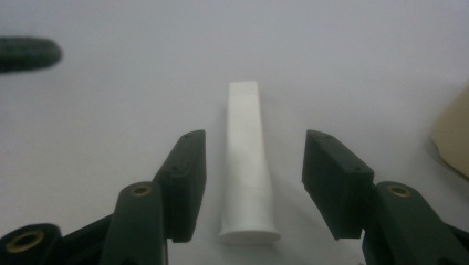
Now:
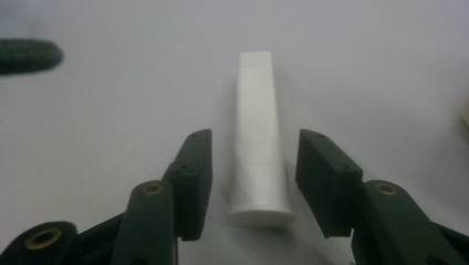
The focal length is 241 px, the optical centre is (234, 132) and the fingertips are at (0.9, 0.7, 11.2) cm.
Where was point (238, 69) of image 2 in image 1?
[227, 98]
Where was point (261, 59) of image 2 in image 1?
[249, 88]
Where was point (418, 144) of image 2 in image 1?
[393, 162]
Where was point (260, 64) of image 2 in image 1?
[247, 94]
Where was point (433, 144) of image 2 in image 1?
[406, 162]
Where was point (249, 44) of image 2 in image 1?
[238, 77]
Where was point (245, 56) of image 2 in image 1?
[233, 86]
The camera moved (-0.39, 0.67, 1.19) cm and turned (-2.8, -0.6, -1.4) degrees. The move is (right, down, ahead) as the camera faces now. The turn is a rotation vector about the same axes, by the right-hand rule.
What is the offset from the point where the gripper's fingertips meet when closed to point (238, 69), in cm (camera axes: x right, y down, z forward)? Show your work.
Same point in image 1: (227, 98)
Lens distortion: small
With the camera's turn undone = (227, 98) rotated by (2.8, 0.6, 1.4) degrees = (230, 86)
Shift in y = 86 − 69 = 17 px
Pixels from centre = 86 − 132 = -46 px
Depth = (focal length × move down − pixels from centre × move ahead) / shift = (241 × 0.67 − (-46) × 1.19) / 17 = (161.47 − (-54.74)) / 17 = 216.21 / 17 = 12.7 cm
Right of the camera = (x − centre x) × depth / focal length = (238 − 234) × 12.7 / 241 = 0.2 cm
Down from the camera = (y − centre y) × depth / focal length = (69 − 132) × 12.7 / 241 = -3.3 cm
Offset = (right, down, depth) − fingertips = (0.2, -3.3, 12.7) − (0.9, 0.7, 11.2) = (-0.7, -4.0, 1.5) cm
If I closed now, would that point be between the fingertips? no
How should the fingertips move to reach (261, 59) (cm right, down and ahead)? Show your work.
Same point in image 1: (249, 88)
Lens distortion: small
With the camera's turn undone = (249, 88) rotated by (2.8, 0.6, 1.4) degrees = (253, 76)
Shift in y = 76 − 59 = 17 px
Pixels from centre = 76 − 132 = -56 px
Depth = (focal length × move down − pixels from centre × move ahead) / shift = (241 × 0.67 − (-56) × 1.19) / 17 = (161.47 − (-66.64)) / 17 = 228.11 / 17 = 13.4 cm
Right of the camera = (x − centre x) × depth / focal length = (261 − 234) × 13.4 / 241 = 1.5 cm
Down from the camera = (y − centre y) × depth / focal length = (59 − 132) × 13.4 / 241 = -4.1 cm
Offset = (right, down, depth) − fingertips = (1.5, -4.1, 13.4) − (0.9, 0.7, 11.2) = (0.6, -4.8, 2.2) cm
If I closed now, would that point be between the fingertips? no
